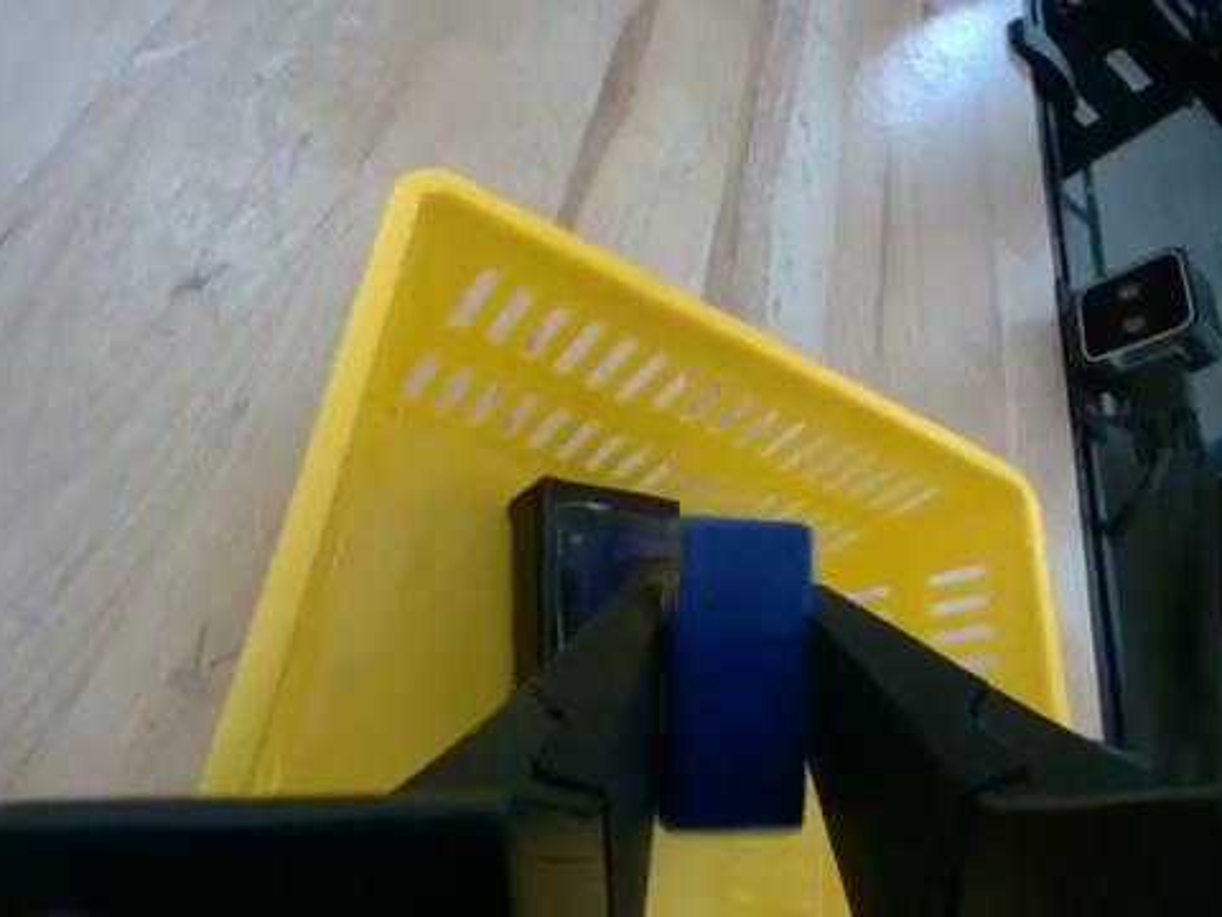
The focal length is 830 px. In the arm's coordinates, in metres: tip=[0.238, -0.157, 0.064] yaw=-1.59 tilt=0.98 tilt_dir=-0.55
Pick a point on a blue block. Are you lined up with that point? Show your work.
Blue block: pixel (734, 668)
Spot straight below the gripper: (471, 694)
Offset right in the picture ≈ -0.009 m (as if seen from straight overhead; perspective puts the point's pixel right of the landing spot)
Offset up in the picture ≈ -0.010 m (as if seen from straight overhead; perspective puts the point's pixel above the landing spot)
Picture right, in the arm's axes = (cos(yaw), sin(yaw)) = (cos(-1.59), sin(-1.59)) = (-0.019, -1.000)
Picture up, in the arm's axes = (-sin(yaw), cos(yaw)) = (1.000, -0.019)
Move = offset right × picture right + offset up × picture up = -0.009 × (-0.019, -1.000) + (-0.010) × (1.000, -0.019) = (-0.010, 0.009) m
Goal = tip + move = (0.238, -0.157) + (-0.010, 0.009) = (0.228, -0.148) m
Length of the move = √((-0.010)² + 0.009²) = 0.013 m
Lined up (within 0.02 m)? 0.013 < 0.02, so yes
